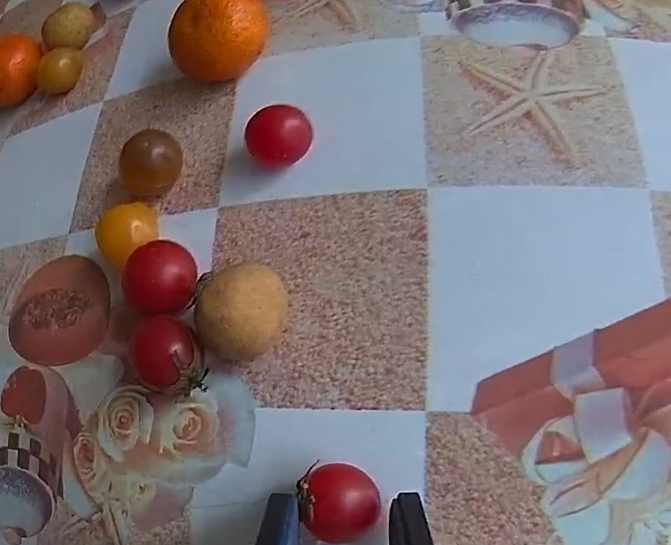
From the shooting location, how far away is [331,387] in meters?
0.138

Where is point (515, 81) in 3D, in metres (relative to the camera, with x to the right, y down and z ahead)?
(0.056, -0.064, 0.158)

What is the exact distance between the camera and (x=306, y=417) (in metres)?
0.137

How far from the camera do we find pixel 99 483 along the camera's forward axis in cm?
14.7

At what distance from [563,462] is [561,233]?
0.201ft

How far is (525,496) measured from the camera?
11.6 cm

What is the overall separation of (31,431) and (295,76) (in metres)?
0.155

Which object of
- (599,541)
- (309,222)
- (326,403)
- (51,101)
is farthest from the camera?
(51,101)

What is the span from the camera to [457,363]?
0.132 meters

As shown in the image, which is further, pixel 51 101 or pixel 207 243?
pixel 51 101

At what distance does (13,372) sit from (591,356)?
0.193 m

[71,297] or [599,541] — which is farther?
[71,297]

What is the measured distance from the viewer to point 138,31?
218 mm

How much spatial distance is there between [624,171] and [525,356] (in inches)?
2.54

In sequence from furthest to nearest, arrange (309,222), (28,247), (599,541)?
(28,247), (309,222), (599,541)

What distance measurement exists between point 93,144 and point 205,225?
0.075m

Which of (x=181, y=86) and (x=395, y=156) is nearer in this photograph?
(x=395, y=156)

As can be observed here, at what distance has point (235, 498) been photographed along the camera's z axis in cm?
13.4

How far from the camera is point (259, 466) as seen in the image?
0.135 meters

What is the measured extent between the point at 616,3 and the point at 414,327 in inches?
5.78

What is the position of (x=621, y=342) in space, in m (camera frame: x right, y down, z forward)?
(0.074, 0.015, 0.123)

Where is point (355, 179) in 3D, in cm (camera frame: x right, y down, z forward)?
(0.6, -2.8, 15.9)

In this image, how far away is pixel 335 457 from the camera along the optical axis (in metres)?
0.131
